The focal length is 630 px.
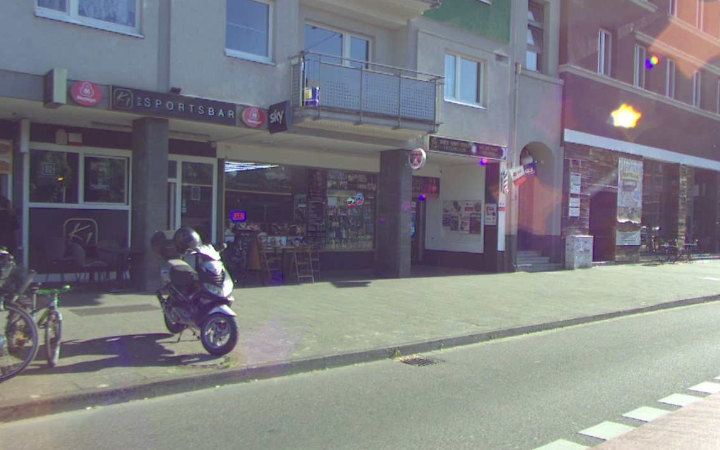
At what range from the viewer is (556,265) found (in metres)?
19.6

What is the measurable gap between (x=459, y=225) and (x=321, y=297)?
9.01 metres

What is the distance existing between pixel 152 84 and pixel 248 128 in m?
2.50

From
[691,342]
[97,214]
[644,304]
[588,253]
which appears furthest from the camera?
[588,253]

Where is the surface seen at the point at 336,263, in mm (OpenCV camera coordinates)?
(-644, 1020, 17230)

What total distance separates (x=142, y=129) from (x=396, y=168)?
21.0 feet

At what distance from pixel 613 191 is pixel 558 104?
4.61 meters

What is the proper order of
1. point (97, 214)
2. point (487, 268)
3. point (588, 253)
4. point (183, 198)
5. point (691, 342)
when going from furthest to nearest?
1. point (588, 253)
2. point (487, 268)
3. point (183, 198)
4. point (97, 214)
5. point (691, 342)

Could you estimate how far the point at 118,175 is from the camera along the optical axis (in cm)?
1341

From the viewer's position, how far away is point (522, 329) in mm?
9535

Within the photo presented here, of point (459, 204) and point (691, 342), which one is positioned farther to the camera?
point (459, 204)

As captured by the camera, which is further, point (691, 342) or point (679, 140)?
point (679, 140)

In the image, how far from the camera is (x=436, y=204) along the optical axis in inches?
790

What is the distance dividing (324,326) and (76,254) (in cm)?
678

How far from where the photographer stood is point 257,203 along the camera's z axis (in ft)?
64.9

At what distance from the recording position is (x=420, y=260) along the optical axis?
66.1ft

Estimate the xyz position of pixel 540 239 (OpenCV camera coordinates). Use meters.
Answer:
(5.81, 0.45, 20.27)

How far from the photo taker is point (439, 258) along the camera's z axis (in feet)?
65.1

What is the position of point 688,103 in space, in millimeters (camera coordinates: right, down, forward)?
(13284, -4750, 25498)

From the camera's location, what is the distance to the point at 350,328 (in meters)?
8.54

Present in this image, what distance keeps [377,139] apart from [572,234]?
335 inches

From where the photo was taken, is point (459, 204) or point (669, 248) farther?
point (669, 248)

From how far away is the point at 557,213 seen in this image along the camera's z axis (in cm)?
1987
